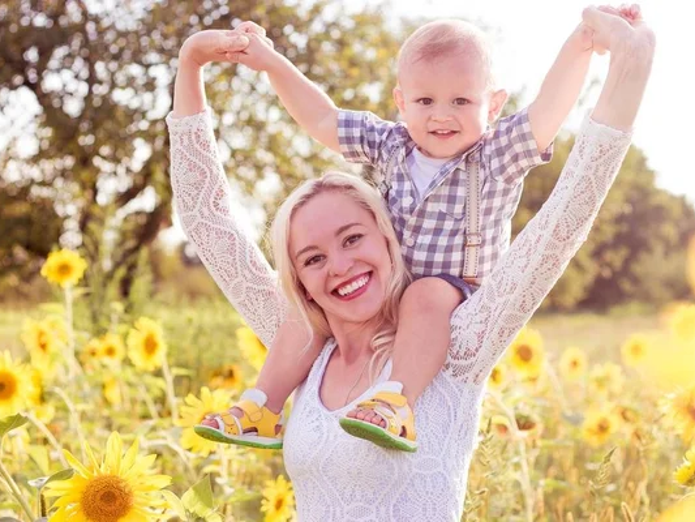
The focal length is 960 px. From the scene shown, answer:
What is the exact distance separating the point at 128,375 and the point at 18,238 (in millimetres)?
11076

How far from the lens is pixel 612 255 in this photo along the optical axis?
31013 millimetres

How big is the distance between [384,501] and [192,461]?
1237 millimetres

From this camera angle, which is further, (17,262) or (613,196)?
(613,196)

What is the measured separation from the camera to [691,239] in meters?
35.0

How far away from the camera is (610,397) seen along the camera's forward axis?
192 inches

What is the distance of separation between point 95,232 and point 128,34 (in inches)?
296

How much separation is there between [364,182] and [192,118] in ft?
1.25

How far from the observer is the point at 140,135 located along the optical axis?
38.6 ft

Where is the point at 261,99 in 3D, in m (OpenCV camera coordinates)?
(-1.11, -2.07, 12.39)

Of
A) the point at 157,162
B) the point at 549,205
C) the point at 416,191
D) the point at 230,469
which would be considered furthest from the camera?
the point at 157,162

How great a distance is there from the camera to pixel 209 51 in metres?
1.90

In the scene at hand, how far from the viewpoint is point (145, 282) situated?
6.47 metres

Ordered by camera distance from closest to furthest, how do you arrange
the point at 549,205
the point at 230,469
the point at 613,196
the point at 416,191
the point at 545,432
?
the point at 549,205, the point at 416,191, the point at 230,469, the point at 545,432, the point at 613,196

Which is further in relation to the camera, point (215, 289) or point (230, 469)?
point (215, 289)

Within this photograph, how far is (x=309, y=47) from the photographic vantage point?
39.5 ft

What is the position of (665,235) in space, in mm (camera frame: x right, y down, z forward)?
(11033, -882, 33444)

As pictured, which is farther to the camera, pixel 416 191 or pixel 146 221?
pixel 146 221

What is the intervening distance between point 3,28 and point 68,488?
12.7 meters

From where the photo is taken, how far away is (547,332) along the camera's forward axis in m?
17.4

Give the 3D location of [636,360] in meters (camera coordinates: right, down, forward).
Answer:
(1.30, 0.45, 4.34)

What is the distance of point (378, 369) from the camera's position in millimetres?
1756

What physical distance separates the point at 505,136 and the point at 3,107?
40.8 feet
